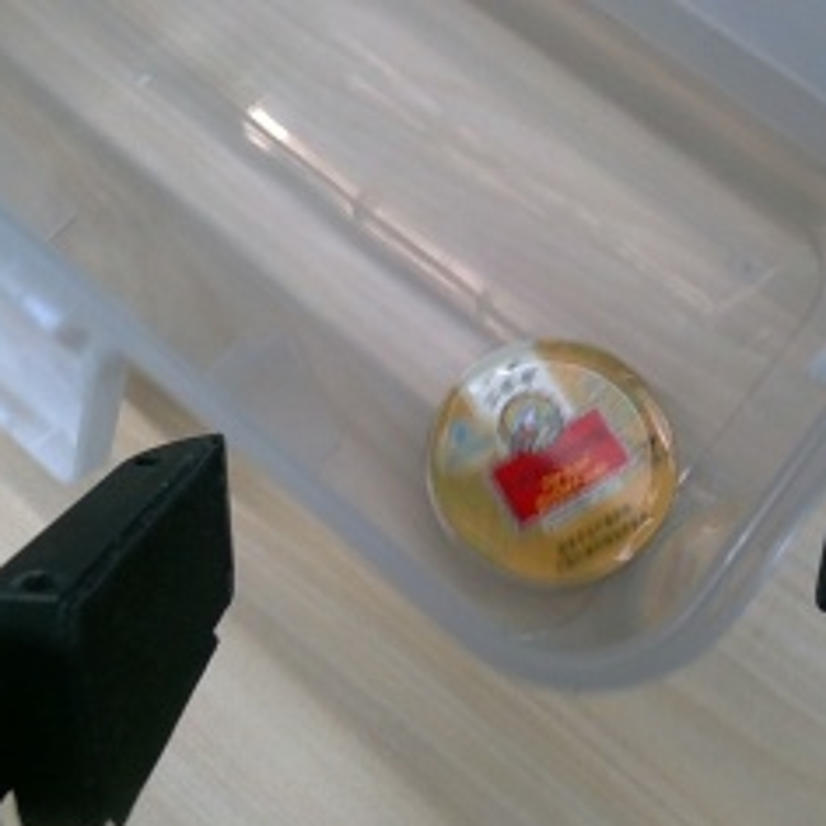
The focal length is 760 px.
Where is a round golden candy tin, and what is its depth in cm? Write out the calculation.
Location: (551, 463)
Opposite edges: (451, 392), (655, 528)
Size in pixels = sqrt((655 - 451)^2 + (528 - 392)^2) = 245 px
True size ≈ 6.6 cm
Distance = focal length * true size / size in pixels = 760 * 6.6 / 245 = 20.5 cm
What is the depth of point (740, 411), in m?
0.249
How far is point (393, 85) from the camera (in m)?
0.277
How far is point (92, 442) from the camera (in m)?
0.177
